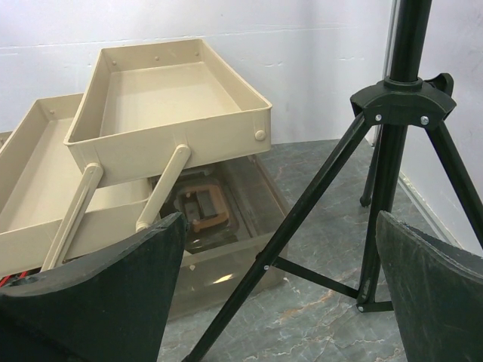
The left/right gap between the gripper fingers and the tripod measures 83 mm right.
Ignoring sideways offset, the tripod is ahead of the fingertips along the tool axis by 99 mm.
